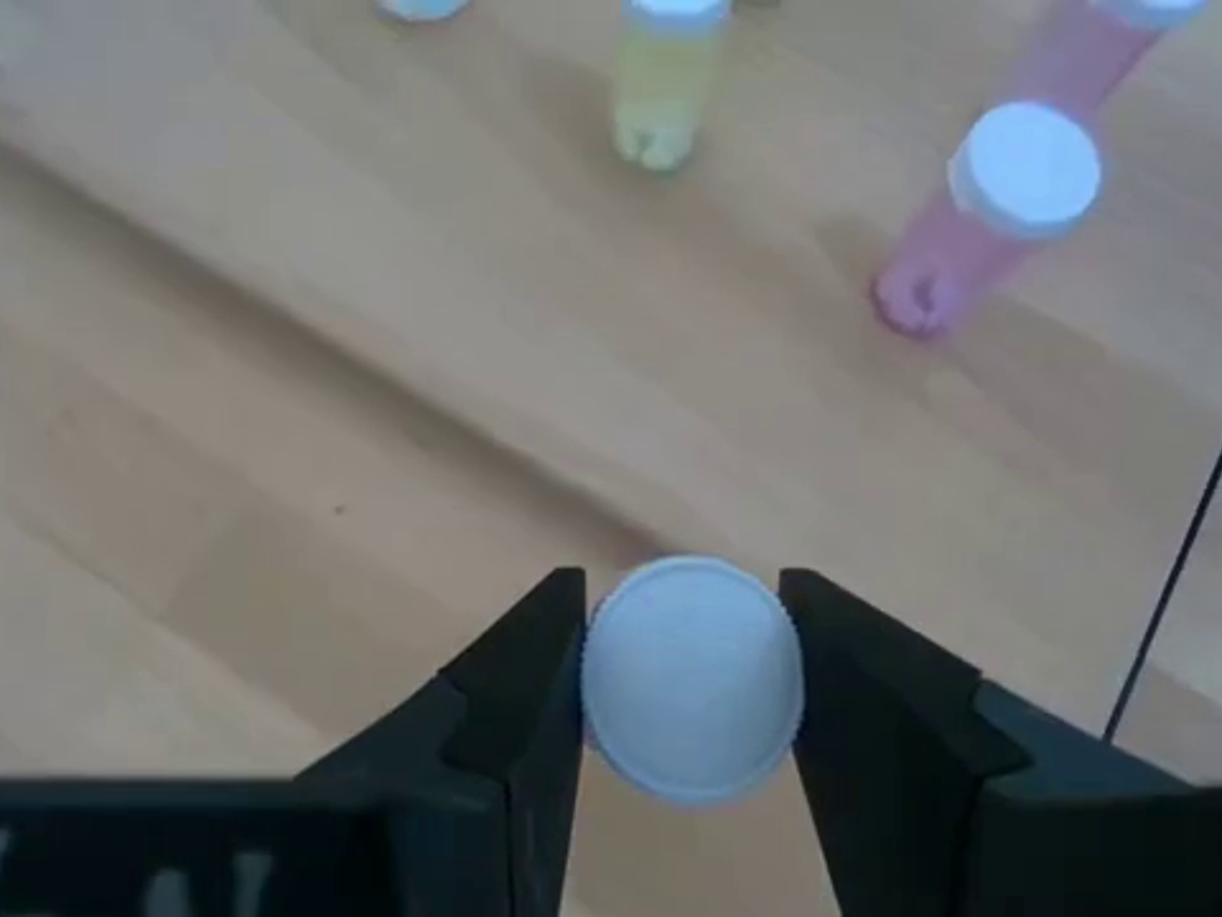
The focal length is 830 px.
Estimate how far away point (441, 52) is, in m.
0.24
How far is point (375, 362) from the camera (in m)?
0.21
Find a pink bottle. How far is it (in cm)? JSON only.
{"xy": [1014, 199], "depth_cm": 15.7}
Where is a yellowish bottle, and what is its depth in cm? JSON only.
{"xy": [686, 49], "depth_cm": 17.8}
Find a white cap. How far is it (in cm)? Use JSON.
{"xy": [693, 653], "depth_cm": 9.4}
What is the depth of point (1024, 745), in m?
0.06
